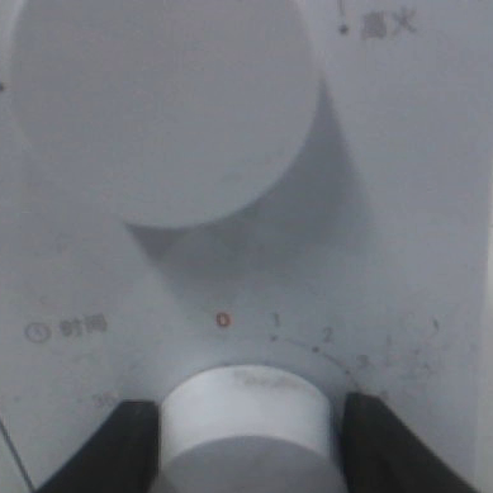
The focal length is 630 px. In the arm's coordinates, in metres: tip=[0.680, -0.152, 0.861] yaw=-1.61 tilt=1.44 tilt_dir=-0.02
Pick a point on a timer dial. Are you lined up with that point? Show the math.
Timer dial: pixel (162, 103)
Where the gripper would land, going straight down: (245, 445)
Gap right in the image ≈ -0.001 m
Gap up in the image ≈ -0.014 m (as if seen from straight overhead; perspective puts the point's pixel above the landing spot)
Image right, in the arm's axes = (cos(yaw), sin(yaw)) = (cos(-1.61), sin(-1.61)) = (-0.039, -0.999)
Image up, in the arm's axes = (-sin(yaw), cos(yaw)) = (0.999, -0.039)
Move = gap right × image right + gap up × image up = -0.001 × (-0.039, -0.999) + (-0.014) × (0.999, -0.039) = (-0.014, 0.002) m
Goal = tip + move = (0.680, -0.152) + (-0.014, 0.002) = (0.666, -0.150) m
Length of the move = √((-0.014)² + 0.002²) = 0.014 m
Lined up (within 0.02 m)? 0.014 < 0.02, so yes
